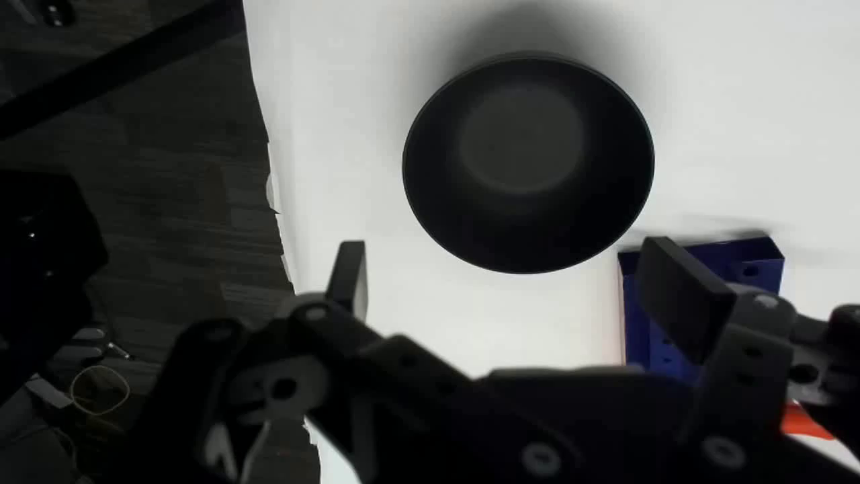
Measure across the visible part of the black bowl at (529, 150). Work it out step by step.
True span ≈ 17.9 cm
Opposite edges: (403, 163), (653, 163)
Span in pixels = 653 − 403 = 250 px
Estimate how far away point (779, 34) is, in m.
0.353
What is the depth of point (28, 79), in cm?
147.5
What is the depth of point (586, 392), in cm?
8.8
